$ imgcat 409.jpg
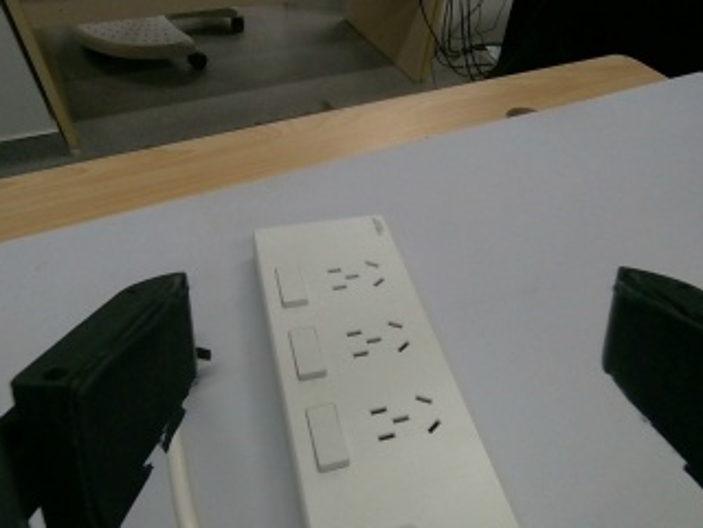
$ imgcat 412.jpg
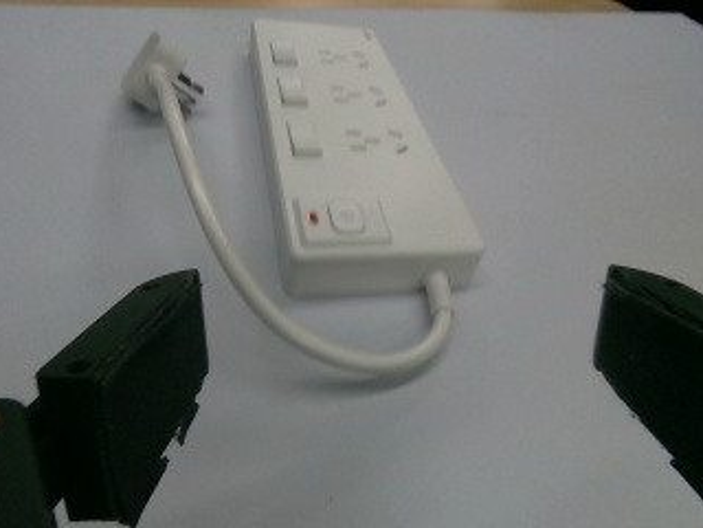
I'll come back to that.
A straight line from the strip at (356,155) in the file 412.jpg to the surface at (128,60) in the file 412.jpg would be 6.9 inches long.
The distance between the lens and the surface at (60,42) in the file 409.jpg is 67.4 inches.
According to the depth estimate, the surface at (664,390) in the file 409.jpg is 3.1 inches from the camera.
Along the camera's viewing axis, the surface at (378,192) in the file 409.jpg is 14.5 inches out.
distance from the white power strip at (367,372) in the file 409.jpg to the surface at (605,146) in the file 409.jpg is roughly 13.6 inches
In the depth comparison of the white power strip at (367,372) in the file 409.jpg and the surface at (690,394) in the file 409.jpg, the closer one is the surface at (690,394) in the file 409.jpg.
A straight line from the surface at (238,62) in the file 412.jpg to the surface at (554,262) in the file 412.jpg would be 9.4 inches long.
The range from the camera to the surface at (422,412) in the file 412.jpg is 7.0 inches.
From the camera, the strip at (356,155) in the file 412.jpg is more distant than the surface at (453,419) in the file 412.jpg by 2.3 inches.
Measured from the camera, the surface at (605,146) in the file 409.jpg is 17.3 inches away.
